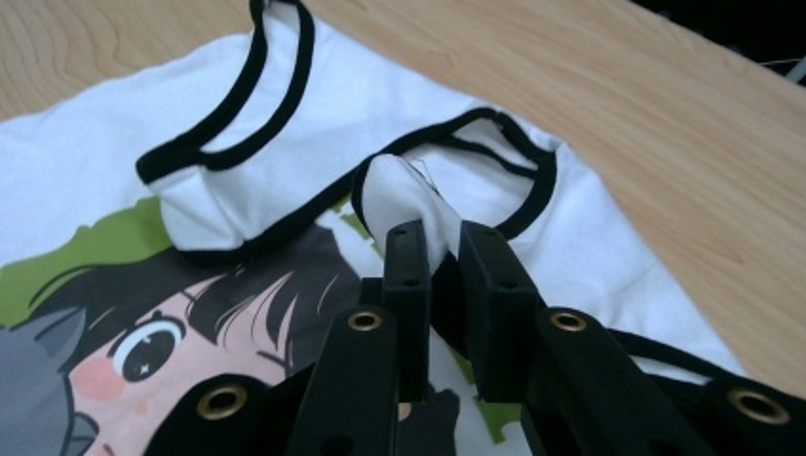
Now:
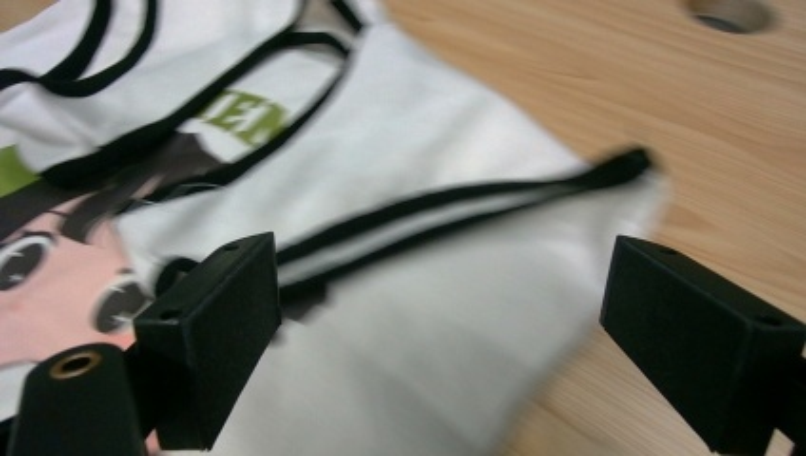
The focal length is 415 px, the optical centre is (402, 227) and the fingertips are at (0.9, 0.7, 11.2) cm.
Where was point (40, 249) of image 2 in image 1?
[170, 339]
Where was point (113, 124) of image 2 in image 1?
[256, 204]
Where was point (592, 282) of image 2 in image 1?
out of view
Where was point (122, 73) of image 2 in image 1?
[266, 141]
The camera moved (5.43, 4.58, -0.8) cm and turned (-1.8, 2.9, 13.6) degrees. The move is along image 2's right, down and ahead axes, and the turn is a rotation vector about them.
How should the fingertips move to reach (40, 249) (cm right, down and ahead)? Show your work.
In image 1: (170, 339)
Lens distortion: small
Corrected for the turn = (170, 339) rotated by (1.8, -2.9, -13.6) degrees = (177, 383)
Parallax in x = 177 - 40 = 137 px
Pixels from centre = 177 - 402 = -225 px
Depth = (focal length · move right - pixels from centre · move ahead) / parallax = (415 · 5.43 - (-225) · (-0.8)) / 137 = (2253.45 - 180) / 137 = 2073.45 / 137 = 15.1 cm
Right of the camera = (x - centre x) · depth / focal length = (40 - 402) · 15.1 / 415 = -13.2 cm
Down from the camera = (y - centre y) · depth / focal length = (249 - 227) · 15.1 / 415 = 0.8 cm
From the fingertips = (right, down, depth) - fingertips = (-13.2, 0.8, 15.1) - (0.9, 0.7, 11.2) = (-14.1, 0.1, 3.9) cm
Between the fingers? no
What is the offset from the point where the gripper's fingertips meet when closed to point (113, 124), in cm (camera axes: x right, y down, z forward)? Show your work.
In image 1: (256, 204)
Lens distortion: small
Corrected for the turn = (256, 204) rotated by (1.8, -2.9, -13.6) degrees = (229, 229)
Parallax in x = 229 - 113 = 116 px
Pixels from centre = 229 - 402 = -173 px
Depth = (focal length · move right - pixels from centre · move ahead) / parallax = (415 · 5.43 - (-173) · (-0.8)) / 116 = (2253.45 - 138.4) / 116 = 2115.05 / 116 = 18.2 cm
Right of the camera ≈ -12.8 cm
Down from the camera ≈ -4.6 cm
From the fingertips = (right, down, depth) - fingertips = (-12.8, -4.6, 18.2) - (0.9, 0.7, 11.2) = (-13.7, -5.3, 7.0) cm
Between the fingers? no
